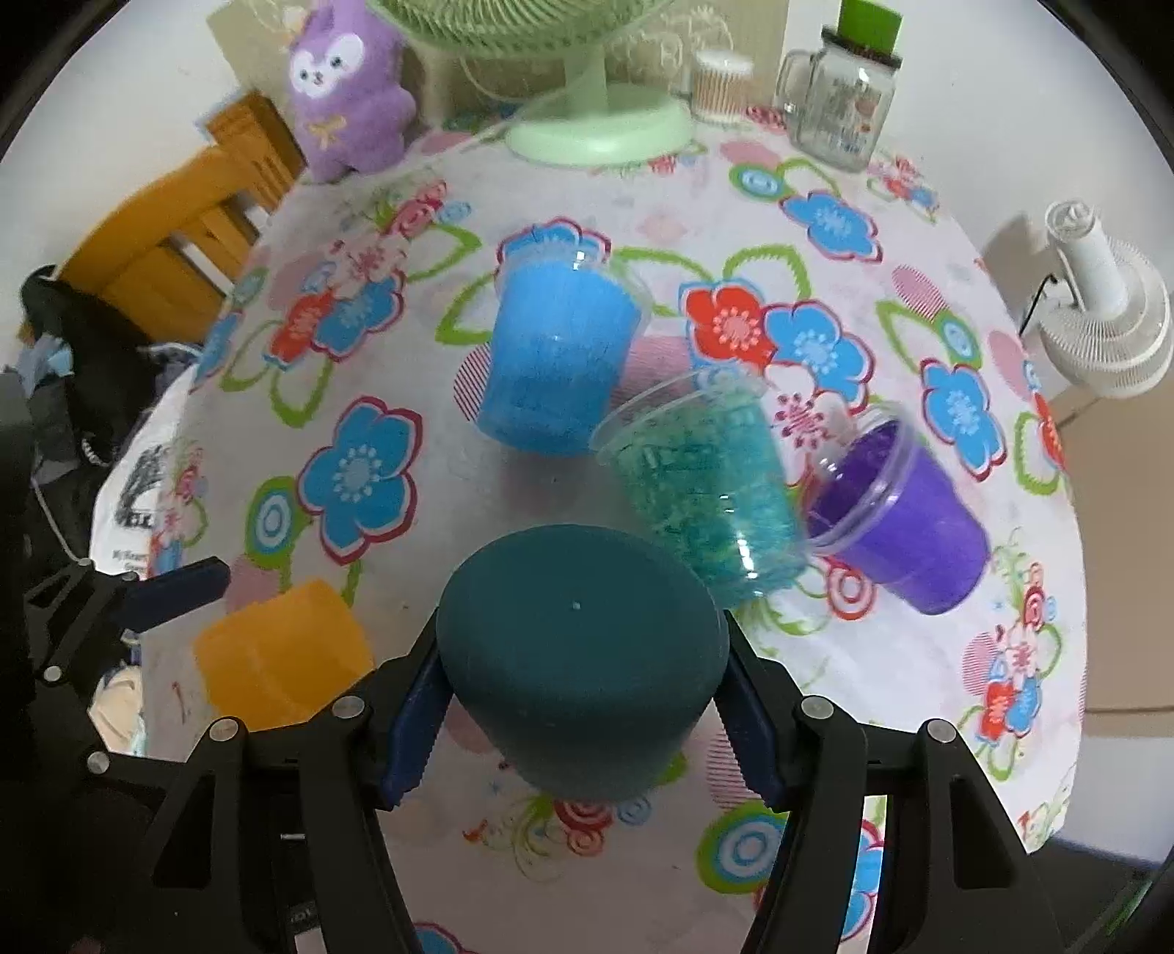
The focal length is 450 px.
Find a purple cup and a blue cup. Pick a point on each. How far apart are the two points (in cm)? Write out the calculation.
Purple cup: pixel (902, 505), depth ≈ 13.2 cm
Blue cup: pixel (557, 352), depth ≈ 17.5 cm
Gap across the image ≈ 13.9 cm
Depth gap = 17.5 - 13.2 = 4.3 cm
Distance = sqrt(gap across the image^2 + depth gap^2) = sqrt(13.9^2 + 4.3^2) = 14.5 cm
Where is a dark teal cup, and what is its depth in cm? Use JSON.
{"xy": [579, 652], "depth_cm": 8.1}
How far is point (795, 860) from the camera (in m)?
0.041
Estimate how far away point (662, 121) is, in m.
0.287
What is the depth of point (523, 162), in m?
0.303
